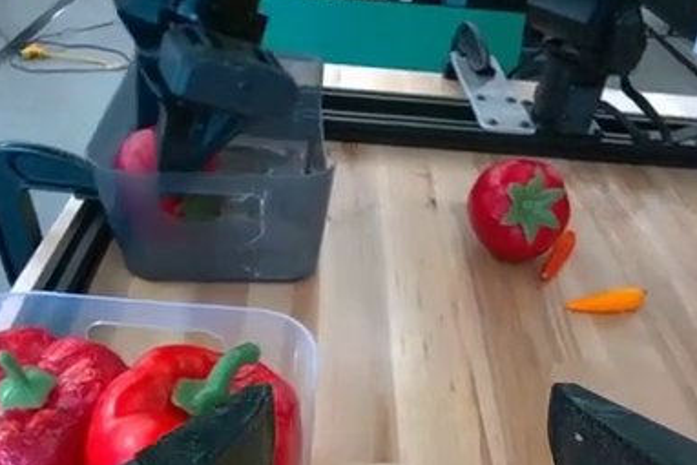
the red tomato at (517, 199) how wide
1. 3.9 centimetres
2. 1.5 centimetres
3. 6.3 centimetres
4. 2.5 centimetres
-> 3
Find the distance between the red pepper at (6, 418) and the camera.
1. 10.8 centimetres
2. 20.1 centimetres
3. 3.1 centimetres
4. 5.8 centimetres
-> 2
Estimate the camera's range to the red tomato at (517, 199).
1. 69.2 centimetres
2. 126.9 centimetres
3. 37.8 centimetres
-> 3
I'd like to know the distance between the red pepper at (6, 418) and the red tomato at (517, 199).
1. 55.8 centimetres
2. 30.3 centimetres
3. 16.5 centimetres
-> 2
